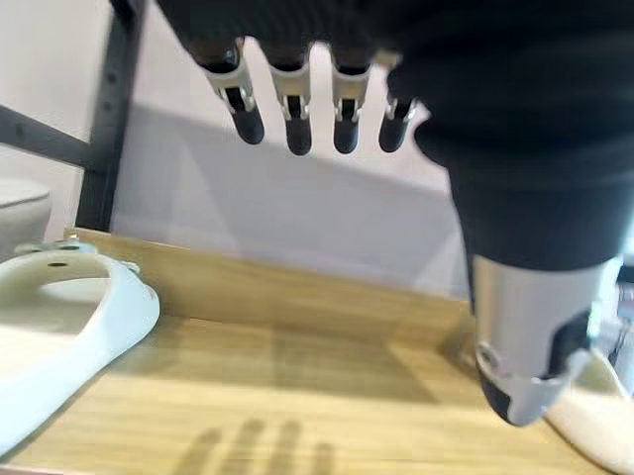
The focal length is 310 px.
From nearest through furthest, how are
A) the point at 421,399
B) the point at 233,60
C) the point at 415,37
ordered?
the point at 415,37, the point at 233,60, the point at 421,399

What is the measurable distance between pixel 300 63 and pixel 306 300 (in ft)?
0.96

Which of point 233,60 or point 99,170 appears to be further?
point 99,170

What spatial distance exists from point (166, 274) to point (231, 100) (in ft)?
0.86

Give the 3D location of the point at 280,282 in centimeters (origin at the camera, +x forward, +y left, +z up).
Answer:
(37.9, 5.3, -3.4)

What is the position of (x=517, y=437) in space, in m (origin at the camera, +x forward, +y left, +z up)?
(0.287, -0.179, -0.169)

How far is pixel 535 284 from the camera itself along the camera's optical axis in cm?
6.5

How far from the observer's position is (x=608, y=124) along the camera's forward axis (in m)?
0.05

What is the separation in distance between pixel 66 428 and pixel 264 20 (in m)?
0.22

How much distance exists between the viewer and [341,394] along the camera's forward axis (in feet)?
0.95

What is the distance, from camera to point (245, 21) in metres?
0.07

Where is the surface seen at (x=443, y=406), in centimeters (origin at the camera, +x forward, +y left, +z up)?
(31.3, -12.0, -15.2)

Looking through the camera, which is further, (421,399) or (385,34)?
(421,399)

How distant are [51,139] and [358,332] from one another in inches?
15.54

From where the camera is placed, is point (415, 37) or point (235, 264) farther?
point (235, 264)

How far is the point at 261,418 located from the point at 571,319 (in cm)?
21.7

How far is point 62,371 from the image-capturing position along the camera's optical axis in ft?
0.59

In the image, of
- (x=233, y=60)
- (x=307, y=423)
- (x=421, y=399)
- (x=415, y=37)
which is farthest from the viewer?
(x=421, y=399)

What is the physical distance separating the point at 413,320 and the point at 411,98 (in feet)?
1.30

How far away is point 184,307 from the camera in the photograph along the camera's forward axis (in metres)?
0.35

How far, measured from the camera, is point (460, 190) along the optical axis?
0.07 metres

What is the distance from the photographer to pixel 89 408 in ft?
0.62

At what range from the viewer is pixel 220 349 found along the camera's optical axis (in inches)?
12.07
